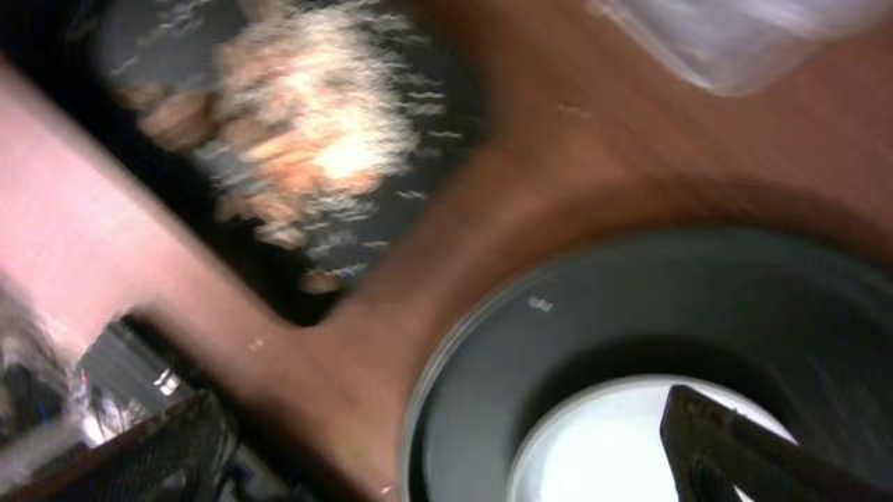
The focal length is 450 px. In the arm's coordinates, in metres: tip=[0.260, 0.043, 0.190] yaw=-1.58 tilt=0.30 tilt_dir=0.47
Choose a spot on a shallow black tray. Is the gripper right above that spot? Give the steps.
Shallow black tray: pixel (73, 41)
Spot straight below the gripper: (490, 244)
Offset right in the image ≈ -0.284 m
Offset up in the image ≈ 0.129 m
Image right, in the arm's axes = (cos(yaw), sin(yaw)) = (cos(-1.58), sin(-1.58)) = (-0.009, -1.000)
Image up, in the arm's axes = (-sin(yaw), cos(yaw)) = (1.000, -0.009)
Move = offset right × image right + offset up × image up = -0.284 × (-0.009, -1.000) + 0.129 × (1.000, -0.009) = (0.132, 0.283) m
Target = tip + move = (0.260, 0.043) + (0.132, 0.283) = (0.392, 0.326) m
Distance to move = √(0.132² + 0.283²) = 0.312 m
Lined up (within 0.02 m)? 0.312 ≥ 0.02, so no
